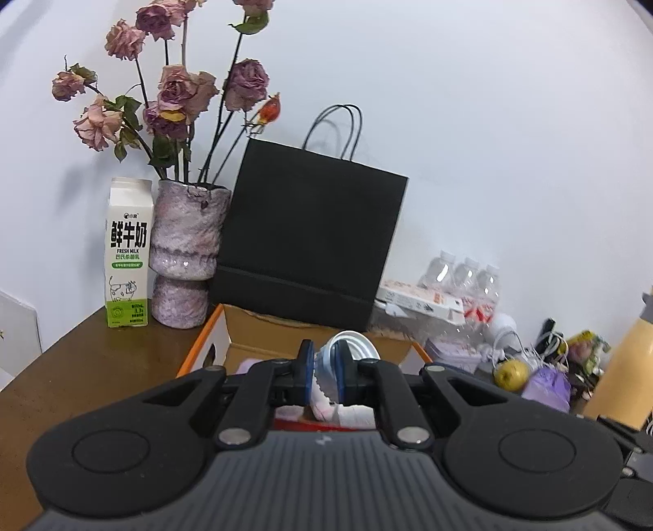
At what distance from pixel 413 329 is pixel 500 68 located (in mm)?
614

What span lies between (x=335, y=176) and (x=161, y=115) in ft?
0.850

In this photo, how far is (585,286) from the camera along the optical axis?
0.656 m

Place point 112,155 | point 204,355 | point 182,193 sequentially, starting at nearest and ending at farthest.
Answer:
point 204,355 < point 182,193 < point 112,155

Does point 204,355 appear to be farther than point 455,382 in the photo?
Yes

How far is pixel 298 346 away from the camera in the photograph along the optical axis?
1.550 ft

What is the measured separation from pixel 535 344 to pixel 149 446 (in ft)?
2.946

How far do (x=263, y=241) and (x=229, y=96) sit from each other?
216 millimetres

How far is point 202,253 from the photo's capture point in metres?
0.439

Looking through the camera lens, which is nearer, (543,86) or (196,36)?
(196,36)

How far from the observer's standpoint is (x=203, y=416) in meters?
0.069

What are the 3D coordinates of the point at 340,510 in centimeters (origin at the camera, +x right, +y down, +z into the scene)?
(0.2, 3.9, 3.9)

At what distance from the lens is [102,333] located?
1.222ft

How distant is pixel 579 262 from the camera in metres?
0.633

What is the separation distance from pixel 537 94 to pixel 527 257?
1.351 feet

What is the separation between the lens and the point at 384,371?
9.5 centimetres

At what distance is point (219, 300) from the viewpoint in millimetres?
458

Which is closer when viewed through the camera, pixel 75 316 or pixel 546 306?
pixel 75 316

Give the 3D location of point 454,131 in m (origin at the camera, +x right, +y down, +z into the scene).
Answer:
(0.260, -0.283, 0.528)

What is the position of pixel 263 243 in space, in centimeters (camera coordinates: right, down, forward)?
(-9.2, -4.3, 44.7)

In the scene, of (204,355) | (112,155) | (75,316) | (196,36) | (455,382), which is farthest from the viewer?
(75,316)

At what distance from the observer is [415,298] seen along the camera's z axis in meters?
0.472

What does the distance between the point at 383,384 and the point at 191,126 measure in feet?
1.278
